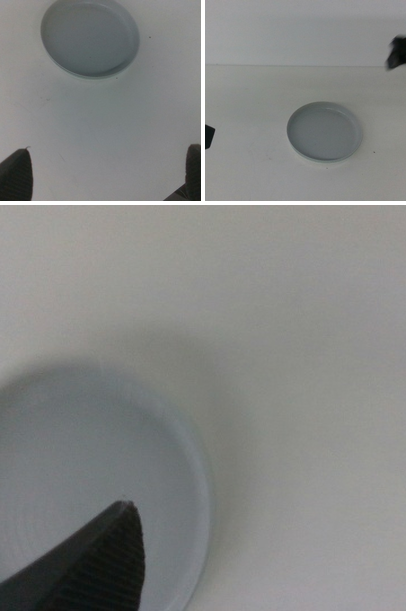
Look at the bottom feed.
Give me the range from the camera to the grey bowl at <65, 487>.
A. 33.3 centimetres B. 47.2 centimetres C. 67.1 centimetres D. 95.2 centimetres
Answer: A.
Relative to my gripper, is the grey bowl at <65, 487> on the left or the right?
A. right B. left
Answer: B.
